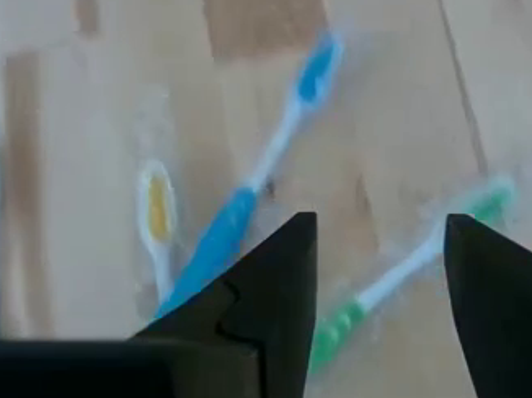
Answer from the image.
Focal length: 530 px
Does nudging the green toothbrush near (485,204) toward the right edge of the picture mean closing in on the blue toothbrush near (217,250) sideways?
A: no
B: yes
A
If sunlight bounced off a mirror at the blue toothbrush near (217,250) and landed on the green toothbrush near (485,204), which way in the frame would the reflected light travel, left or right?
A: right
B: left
A
